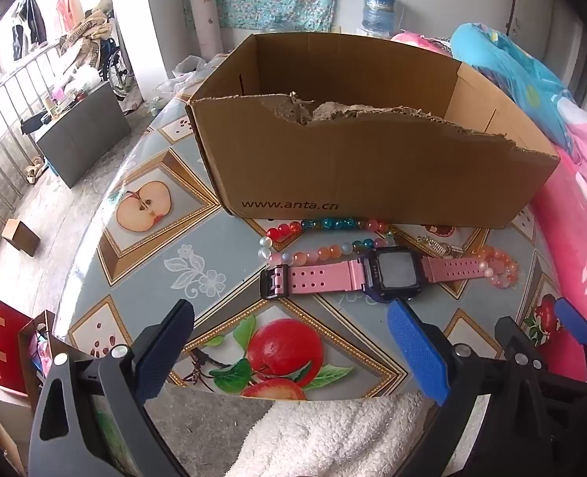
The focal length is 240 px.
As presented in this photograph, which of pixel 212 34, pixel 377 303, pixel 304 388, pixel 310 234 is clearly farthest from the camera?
pixel 212 34

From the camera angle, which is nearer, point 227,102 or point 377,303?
point 227,102

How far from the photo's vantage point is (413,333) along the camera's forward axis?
83mm

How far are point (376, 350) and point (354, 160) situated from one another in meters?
0.13

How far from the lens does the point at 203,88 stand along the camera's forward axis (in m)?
0.12

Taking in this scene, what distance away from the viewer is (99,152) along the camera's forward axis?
103.0 centimetres

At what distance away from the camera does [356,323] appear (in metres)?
0.16

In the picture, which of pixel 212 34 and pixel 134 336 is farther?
pixel 212 34

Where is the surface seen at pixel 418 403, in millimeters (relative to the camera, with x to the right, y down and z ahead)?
(89, 118, 125)

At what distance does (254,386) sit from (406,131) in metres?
0.18

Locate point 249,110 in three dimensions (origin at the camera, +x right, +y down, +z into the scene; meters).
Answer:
(-0.023, -0.069, 0.116)

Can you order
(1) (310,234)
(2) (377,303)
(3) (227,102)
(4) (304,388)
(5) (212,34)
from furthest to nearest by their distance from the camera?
1. (5) (212,34)
2. (1) (310,234)
3. (2) (377,303)
4. (4) (304,388)
5. (3) (227,102)

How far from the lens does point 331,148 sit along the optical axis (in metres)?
0.14

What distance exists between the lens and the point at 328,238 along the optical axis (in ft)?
0.64

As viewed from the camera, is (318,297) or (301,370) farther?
(318,297)

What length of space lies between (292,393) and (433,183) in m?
0.18

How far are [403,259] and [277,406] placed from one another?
153mm

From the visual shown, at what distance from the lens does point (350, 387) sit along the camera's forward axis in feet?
0.44

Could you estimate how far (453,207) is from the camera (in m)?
0.17

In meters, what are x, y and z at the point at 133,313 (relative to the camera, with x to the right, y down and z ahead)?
(-0.130, 0.061, 0.158)

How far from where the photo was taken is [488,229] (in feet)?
0.65

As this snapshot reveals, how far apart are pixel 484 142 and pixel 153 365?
0.21 metres

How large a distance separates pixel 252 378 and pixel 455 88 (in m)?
0.43
